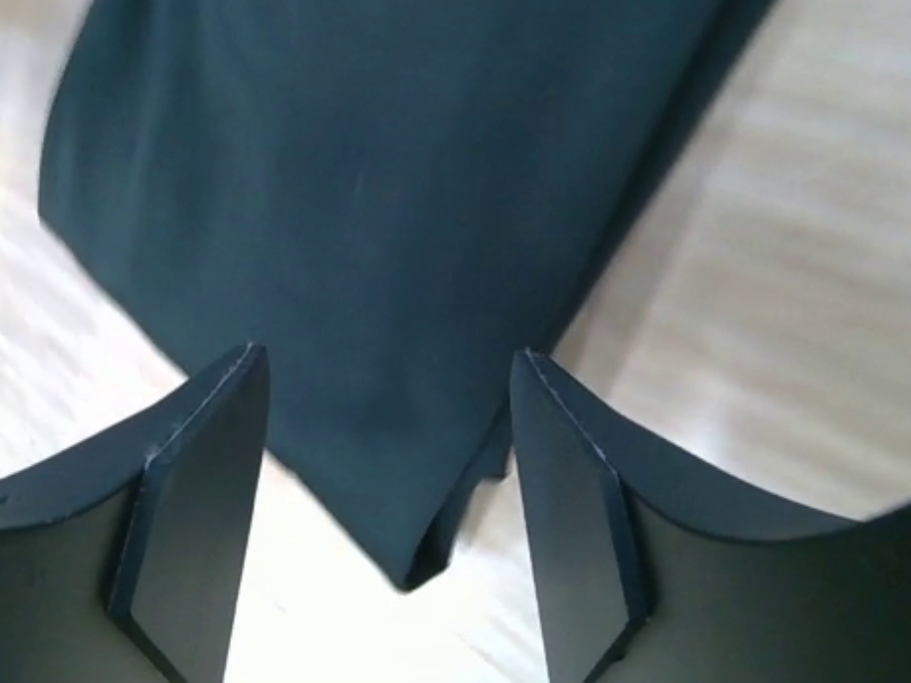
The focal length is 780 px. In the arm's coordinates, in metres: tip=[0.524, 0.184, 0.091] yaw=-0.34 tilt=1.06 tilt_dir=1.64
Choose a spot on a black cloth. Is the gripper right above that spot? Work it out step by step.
Black cloth: at (407, 42)
Going straight down, the gripper lands at: (543, 351)
Gap right in the picture: about -0.040 m
Gap up in the picture: about 0.090 m
Picture right, in the arm's axes = (cos(yaw), sin(yaw)) = (cos(-0.34), sin(-0.34)) = (0.943, -0.333)
Picture up, in the arm's axes = (-sin(yaw), cos(yaw)) = (0.333, 0.943)
Move = gap right * picture right + gap up * picture up = -0.040 * (0.943, -0.333) + 0.090 * (0.333, 0.943) = (-0.008, 0.098) m
New position = tip + move = (0.524, 0.184) + (-0.008, 0.098) = (0.516, 0.282) m
Length of the move = sqrt((-0.008)^2 + 0.098^2) = 0.098 m
Lined up (within 0.02 m)? 0.098 >= 0.02, so no
